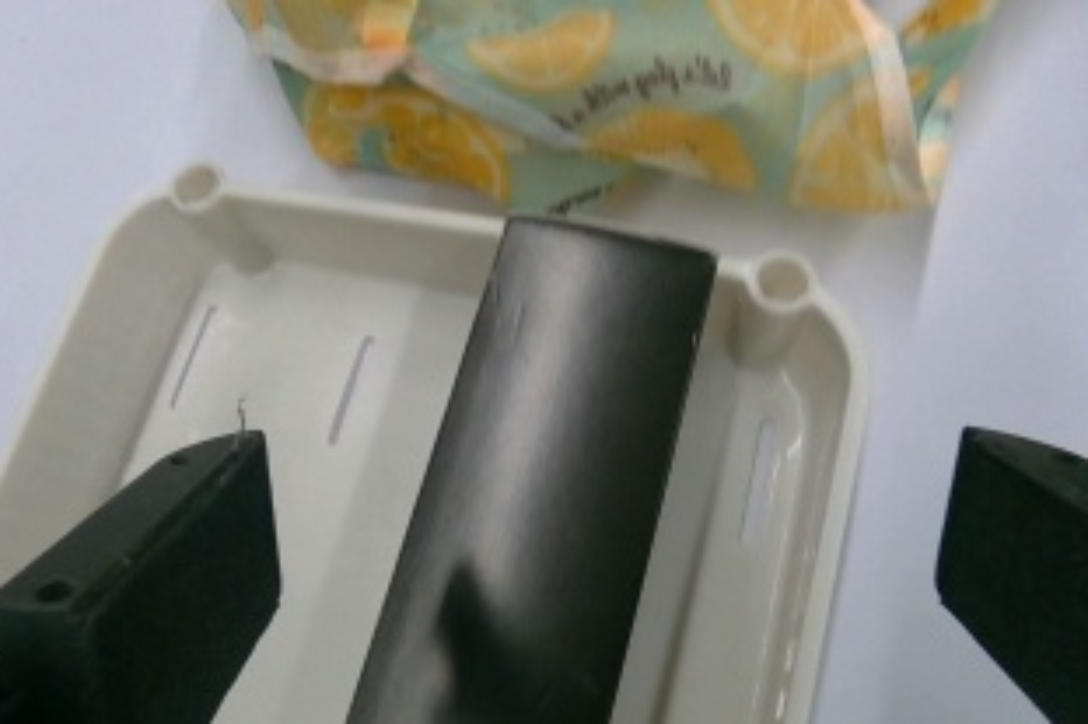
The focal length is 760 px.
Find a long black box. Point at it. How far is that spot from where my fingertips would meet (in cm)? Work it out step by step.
Where the fingertips would meet: at (590, 470), depth ≈ 11.4 cm
Long black box: at (537, 540), depth ≈ 14.5 cm
Forward = object depth − fingertip depth = 14.5 − 11.4 = 3.1 cm
Right of the fingertips ≈ -0.7 cm
Down from the fingertips ≈ 1.5 cm
Distance = √(forward² + right² + down²) = √(3.1² + (-0.7)² + 1.5²) = 3.5 cm
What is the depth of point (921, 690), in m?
0.184
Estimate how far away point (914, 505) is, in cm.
19.7
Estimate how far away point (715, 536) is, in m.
0.200
